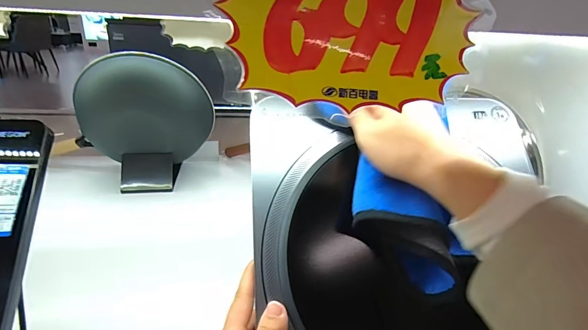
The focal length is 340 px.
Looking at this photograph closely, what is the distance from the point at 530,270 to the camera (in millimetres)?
202

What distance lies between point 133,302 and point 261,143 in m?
0.36

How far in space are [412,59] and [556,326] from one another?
0.19m

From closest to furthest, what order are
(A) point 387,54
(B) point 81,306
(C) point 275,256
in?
(A) point 387,54 → (C) point 275,256 → (B) point 81,306

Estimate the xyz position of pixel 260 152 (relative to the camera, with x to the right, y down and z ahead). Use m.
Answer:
(-0.033, -0.012, 0.332)

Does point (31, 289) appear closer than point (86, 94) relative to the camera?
Yes

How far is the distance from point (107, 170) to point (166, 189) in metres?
0.16

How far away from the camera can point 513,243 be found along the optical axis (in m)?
0.21

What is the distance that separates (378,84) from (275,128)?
12.9cm

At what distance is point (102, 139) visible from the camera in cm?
79.7

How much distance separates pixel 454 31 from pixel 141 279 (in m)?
0.53

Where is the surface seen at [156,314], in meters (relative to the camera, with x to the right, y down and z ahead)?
(-0.215, 0.234, 0.529)

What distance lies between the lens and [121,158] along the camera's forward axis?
824 mm

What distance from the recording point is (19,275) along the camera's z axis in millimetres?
287

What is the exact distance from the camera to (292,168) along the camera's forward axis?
330 millimetres

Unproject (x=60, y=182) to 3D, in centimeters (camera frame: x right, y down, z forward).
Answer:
(-48.9, 3.8, 71.0)

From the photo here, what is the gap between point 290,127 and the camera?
0.35 meters

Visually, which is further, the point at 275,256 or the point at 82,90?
the point at 82,90

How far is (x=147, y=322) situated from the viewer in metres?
0.52

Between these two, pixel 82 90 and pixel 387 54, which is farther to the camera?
pixel 82 90

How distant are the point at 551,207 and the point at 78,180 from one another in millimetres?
835

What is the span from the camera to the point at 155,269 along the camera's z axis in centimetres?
55.3

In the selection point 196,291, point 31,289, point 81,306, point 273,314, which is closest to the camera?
point 273,314
